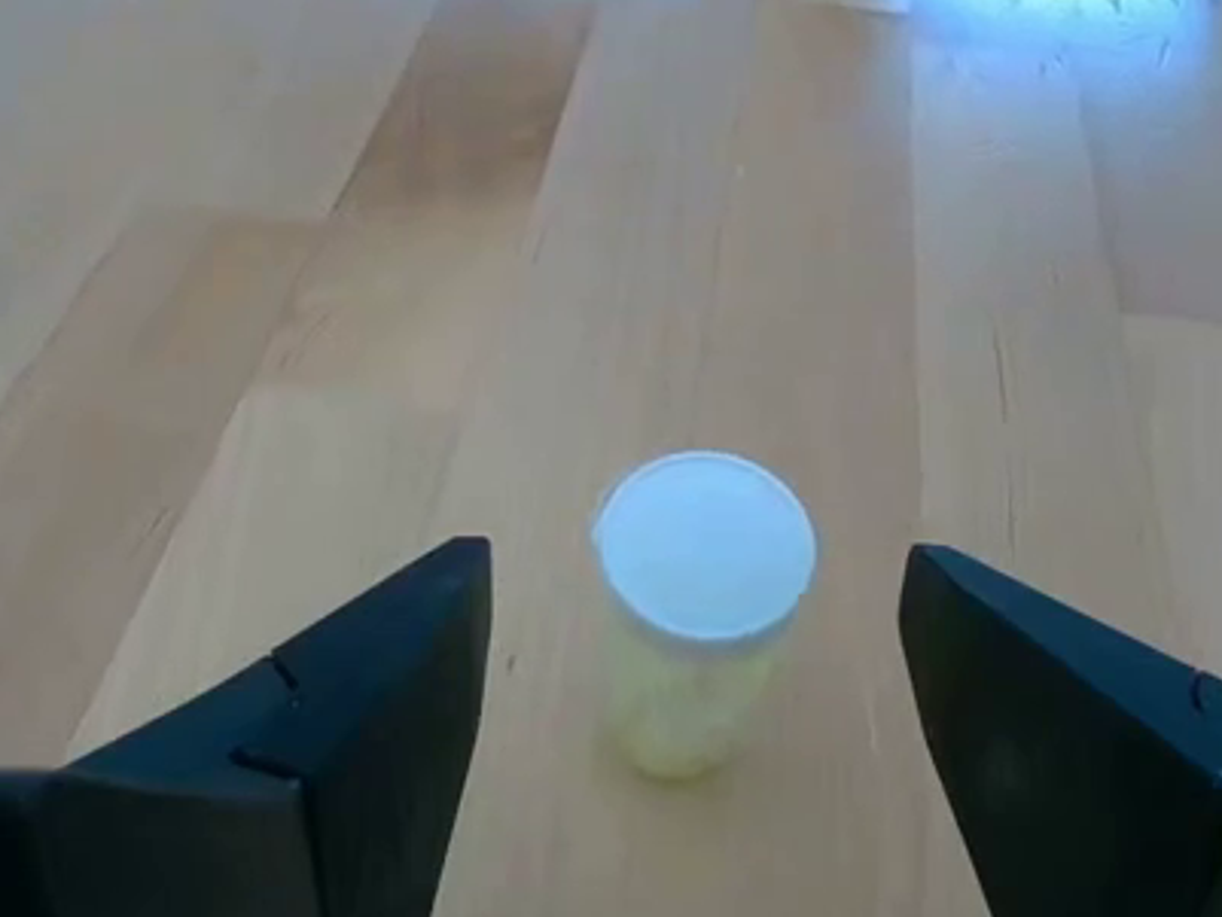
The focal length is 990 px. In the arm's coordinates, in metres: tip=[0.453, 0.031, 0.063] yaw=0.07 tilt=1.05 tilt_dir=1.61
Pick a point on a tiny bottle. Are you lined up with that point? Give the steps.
Tiny bottle: at (702, 610)
Spot straight below the gripper: (696, 625)
Error right in the image ~ 0.001 m
Error up in the image ~ 0.001 m
Image right, in the arm's axes = (cos(yaw), sin(yaw)) = (cos(0.07), sin(0.07)) = (0.998, 0.070)
Image up, in the arm's axes = (-sin(yaw), cos(yaw)) = (-0.070, 0.998)
Move = error right * image right + error up * image up = 0.001 * (0.998, 0.070) + 0.001 * (-0.070, 0.998) = (0.001, 0.001) m
Goal = tip + move = (0.453, 0.031) + (0.001, 0.001) = (0.454, 0.032) m
Length of the move = sqrt(0.001**2 + 0.001**2) = 0.001 m
Lined up (within 0.02 m)? 0.001 < 0.02, so yes
